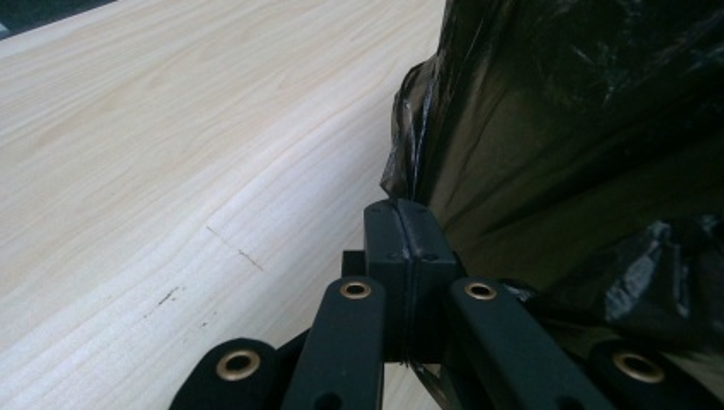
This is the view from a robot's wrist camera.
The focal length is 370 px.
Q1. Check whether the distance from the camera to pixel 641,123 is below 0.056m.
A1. nope

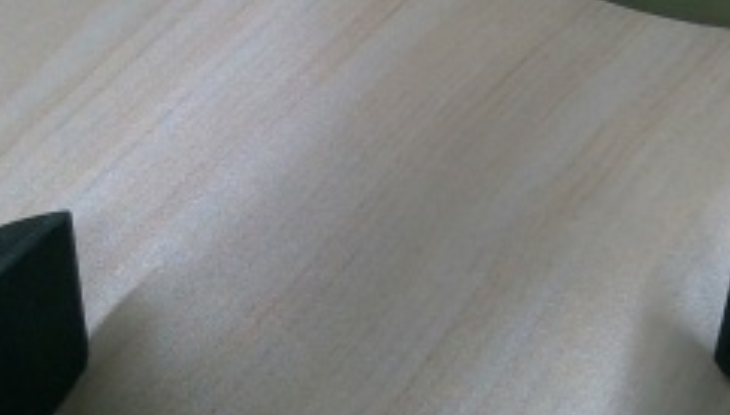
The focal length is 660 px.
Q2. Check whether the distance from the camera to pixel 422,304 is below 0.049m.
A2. nope

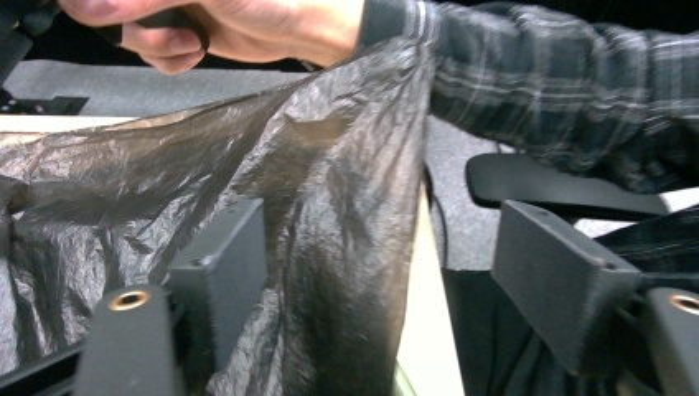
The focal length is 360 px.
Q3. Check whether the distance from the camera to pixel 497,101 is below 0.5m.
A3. yep

